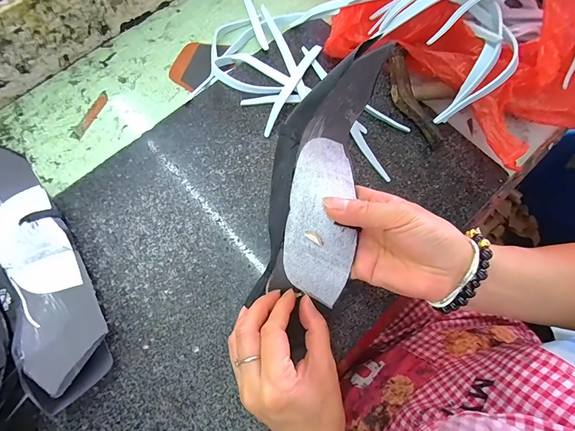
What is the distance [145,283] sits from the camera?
1.122 feet

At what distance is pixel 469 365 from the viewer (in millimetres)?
298

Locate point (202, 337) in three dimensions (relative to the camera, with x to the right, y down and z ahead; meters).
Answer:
(-0.084, 0.121, 0.328)

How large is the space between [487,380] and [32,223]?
1.421ft

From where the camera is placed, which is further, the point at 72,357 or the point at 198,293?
the point at 198,293

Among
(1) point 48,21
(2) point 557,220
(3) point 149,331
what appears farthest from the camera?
(2) point 557,220

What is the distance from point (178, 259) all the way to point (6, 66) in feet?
1.097

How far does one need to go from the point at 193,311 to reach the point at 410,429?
0.224m

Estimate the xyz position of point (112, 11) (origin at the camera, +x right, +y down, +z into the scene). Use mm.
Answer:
(-238, -278, 451)

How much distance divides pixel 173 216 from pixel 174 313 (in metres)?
0.104

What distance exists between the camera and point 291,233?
261mm

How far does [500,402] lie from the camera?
241mm

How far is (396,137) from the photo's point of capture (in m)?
0.401

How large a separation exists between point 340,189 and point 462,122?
0.254 meters

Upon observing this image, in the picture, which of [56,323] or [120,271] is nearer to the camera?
[56,323]

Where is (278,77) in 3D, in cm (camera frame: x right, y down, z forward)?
(-1.1, -17.4, 41.7)

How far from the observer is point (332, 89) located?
0.262m

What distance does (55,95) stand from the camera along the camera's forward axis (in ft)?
1.465

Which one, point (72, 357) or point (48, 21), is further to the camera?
point (48, 21)

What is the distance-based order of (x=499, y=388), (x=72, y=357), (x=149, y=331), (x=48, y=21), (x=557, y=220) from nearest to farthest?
1. (x=499, y=388)
2. (x=72, y=357)
3. (x=149, y=331)
4. (x=48, y=21)
5. (x=557, y=220)

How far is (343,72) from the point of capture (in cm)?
25.3

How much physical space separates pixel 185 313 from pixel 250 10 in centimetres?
42.8

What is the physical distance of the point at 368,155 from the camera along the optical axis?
39.0 cm
